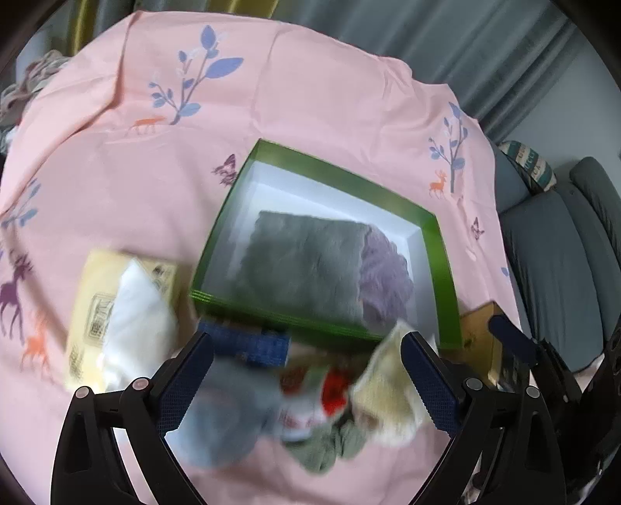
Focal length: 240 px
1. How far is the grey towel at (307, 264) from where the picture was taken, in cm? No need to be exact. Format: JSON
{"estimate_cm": 23}
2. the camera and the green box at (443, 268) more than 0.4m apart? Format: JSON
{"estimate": false}
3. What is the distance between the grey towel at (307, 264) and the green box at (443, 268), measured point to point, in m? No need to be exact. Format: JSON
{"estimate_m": 0.18}
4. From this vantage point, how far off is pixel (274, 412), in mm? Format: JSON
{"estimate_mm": 128}
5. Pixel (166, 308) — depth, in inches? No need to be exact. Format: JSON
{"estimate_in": 6}
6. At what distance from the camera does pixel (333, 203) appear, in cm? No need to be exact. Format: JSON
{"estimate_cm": 32}
